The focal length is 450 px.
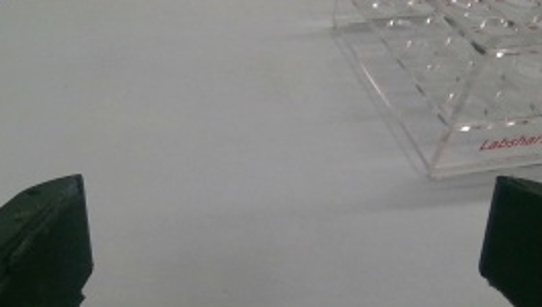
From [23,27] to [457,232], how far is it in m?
0.305

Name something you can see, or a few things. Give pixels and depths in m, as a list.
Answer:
- red label (516, 142): 0.217 m

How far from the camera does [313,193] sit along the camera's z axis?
21.1cm

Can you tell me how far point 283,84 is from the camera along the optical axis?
0.900 ft

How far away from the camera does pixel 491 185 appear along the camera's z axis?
0.223m

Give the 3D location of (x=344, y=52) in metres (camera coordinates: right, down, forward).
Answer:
(0.048, -0.067, 0.306)

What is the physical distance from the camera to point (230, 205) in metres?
0.201

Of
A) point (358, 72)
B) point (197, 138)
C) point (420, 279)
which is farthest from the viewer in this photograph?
point (358, 72)

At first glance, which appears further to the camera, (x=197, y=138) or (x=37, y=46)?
(x=37, y=46)

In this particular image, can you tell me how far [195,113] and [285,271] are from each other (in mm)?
110

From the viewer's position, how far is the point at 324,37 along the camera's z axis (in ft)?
1.044

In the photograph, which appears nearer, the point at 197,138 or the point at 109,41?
the point at 197,138

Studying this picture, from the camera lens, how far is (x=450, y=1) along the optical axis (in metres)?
0.207

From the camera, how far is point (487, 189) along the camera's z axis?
8.69 inches

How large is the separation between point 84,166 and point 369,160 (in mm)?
142

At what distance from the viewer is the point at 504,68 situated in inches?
7.36

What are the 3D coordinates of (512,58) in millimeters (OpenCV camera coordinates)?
(96, -38, 188)

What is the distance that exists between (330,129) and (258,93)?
50 mm
